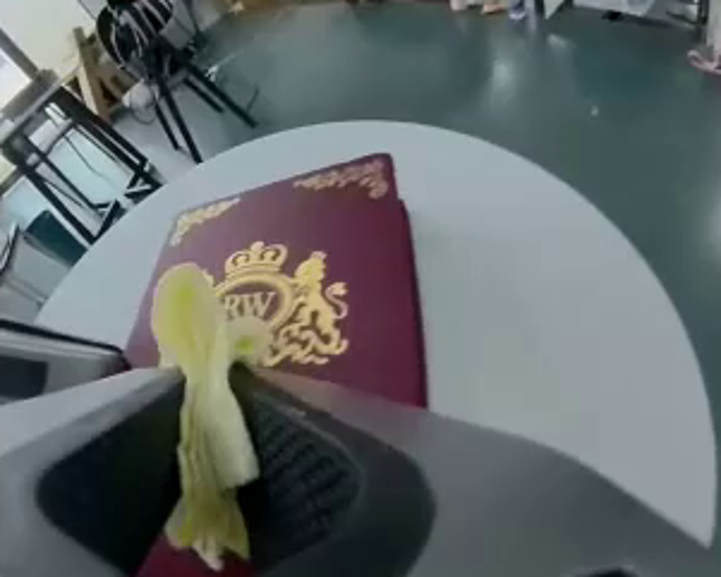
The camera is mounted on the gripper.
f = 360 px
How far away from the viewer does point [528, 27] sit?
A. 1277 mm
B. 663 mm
A
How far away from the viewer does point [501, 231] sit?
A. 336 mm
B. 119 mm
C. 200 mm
C
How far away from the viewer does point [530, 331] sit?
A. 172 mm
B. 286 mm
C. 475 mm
A
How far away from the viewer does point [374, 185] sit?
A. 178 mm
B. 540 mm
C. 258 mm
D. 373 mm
A
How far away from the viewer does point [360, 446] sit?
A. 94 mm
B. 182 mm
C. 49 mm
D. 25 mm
A
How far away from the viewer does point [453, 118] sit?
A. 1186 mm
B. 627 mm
A
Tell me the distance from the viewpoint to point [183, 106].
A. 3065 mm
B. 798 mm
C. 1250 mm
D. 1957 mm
D
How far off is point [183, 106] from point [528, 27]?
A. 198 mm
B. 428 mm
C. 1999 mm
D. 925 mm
C
